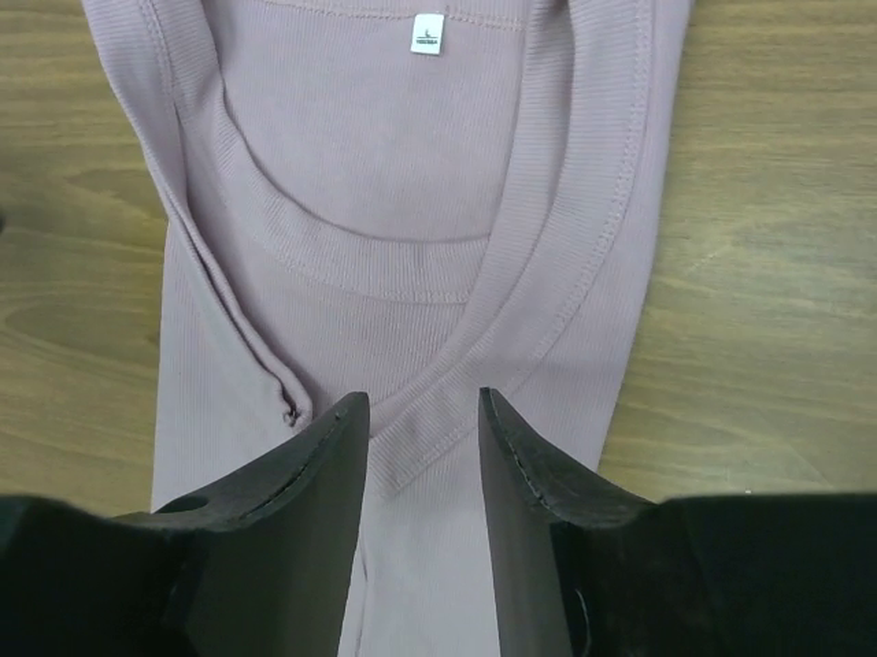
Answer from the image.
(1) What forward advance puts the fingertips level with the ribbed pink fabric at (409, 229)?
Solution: 9.2 centimetres
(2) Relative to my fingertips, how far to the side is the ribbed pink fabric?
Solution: 0.7 centimetres to the left
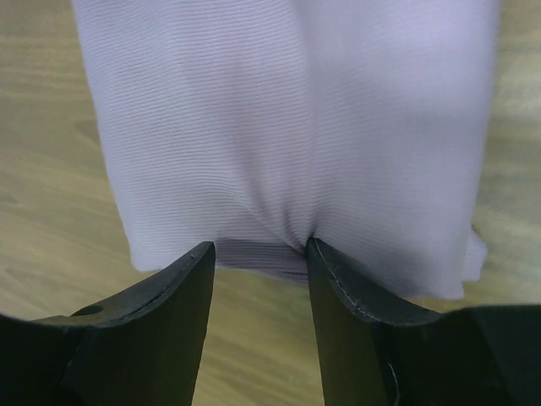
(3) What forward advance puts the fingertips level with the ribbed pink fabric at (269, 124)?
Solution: 4.0 centimetres
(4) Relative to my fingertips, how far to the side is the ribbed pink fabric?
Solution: 0.4 centimetres to the right
